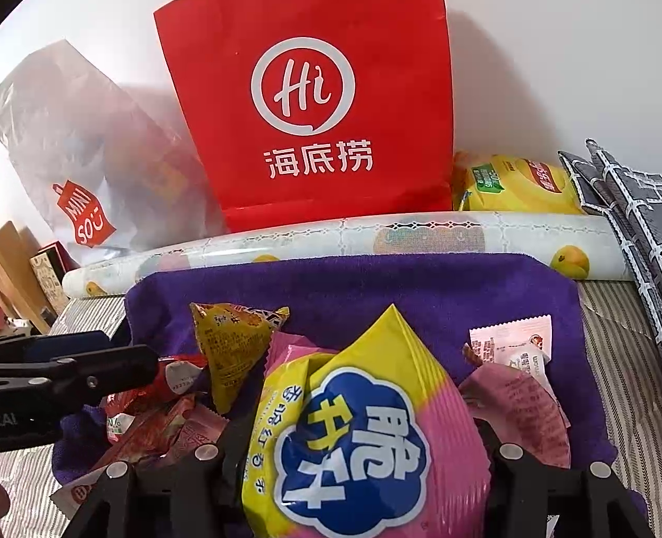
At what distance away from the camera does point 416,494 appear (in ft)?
0.188

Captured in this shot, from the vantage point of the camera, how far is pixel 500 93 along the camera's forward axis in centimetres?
28.7

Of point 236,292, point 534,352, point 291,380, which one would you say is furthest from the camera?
point 236,292

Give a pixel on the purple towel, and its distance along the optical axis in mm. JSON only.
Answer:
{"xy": [353, 285], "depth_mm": 236}

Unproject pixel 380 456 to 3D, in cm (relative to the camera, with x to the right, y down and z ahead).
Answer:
(1.1, 4.2, 6.3)

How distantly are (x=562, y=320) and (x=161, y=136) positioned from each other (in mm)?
402

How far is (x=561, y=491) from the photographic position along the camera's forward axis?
0.052m

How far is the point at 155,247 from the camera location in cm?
31.4

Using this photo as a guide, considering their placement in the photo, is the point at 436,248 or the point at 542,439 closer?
the point at 542,439

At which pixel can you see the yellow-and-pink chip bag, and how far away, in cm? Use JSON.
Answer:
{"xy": [364, 446], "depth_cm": 6.5}

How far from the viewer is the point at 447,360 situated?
0.186 m

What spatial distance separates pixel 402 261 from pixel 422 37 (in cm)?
16.5

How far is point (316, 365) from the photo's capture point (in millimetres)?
90

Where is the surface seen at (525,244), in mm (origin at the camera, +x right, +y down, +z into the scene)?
(144, -22, 209)

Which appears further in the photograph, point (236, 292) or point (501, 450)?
point (236, 292)

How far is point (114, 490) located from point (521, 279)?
0.239 meters

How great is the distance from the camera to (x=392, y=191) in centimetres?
26.2

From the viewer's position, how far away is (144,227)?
0.301 metres

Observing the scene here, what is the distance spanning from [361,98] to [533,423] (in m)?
0.230
